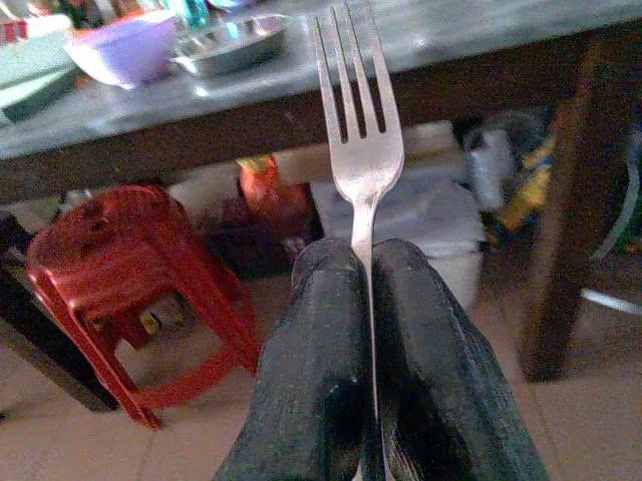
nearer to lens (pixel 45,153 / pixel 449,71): Pixel 449,71.
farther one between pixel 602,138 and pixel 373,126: Pixel 602,138.
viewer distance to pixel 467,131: 1.023 meters.
